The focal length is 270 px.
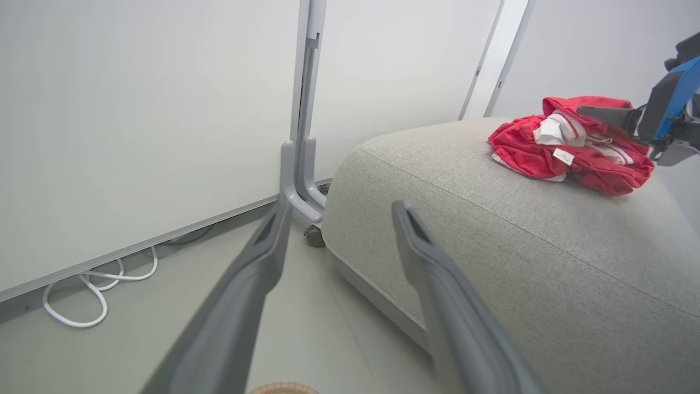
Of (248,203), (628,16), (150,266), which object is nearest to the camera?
(150,266)

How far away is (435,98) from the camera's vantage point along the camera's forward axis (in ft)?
3.78

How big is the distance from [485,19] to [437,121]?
466 millimetres

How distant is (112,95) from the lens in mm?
401

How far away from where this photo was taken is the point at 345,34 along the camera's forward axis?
689 mm

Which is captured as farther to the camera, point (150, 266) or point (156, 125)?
point (150, 266)

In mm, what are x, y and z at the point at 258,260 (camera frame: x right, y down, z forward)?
(-26, 20, 75)

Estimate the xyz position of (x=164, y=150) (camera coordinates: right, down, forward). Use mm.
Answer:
(-349, -72, 494)

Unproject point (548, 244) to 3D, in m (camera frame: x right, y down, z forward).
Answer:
(0.229, 0.065, 0.306)

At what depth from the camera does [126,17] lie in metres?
0.37

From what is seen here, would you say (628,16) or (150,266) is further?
(628,16)

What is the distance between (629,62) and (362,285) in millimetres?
1261

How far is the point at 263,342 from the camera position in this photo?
1.593 feet

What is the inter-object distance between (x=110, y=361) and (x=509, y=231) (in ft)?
2.08

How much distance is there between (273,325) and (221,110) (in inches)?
17.45

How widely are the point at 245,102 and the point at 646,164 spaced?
2.265ft

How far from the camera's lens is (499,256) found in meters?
0.33

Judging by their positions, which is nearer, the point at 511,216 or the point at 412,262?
the point at 412,262

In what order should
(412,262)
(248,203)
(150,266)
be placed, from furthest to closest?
(248,203)
(150,266)
(412,262)

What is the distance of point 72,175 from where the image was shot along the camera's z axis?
1.330ft

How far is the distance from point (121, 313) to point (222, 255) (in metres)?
0.22

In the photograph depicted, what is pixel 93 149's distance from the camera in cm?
41.2

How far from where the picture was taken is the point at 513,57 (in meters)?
1.20
